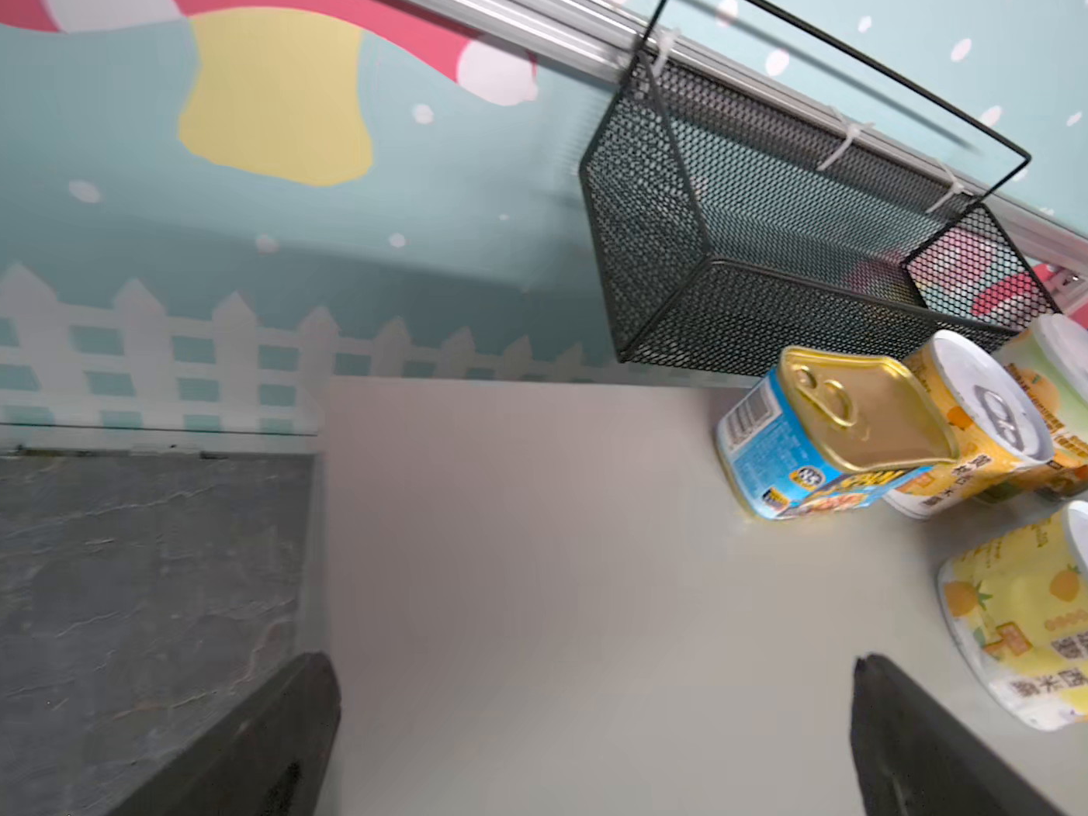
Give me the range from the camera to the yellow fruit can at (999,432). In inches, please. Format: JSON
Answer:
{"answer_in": 9.6}
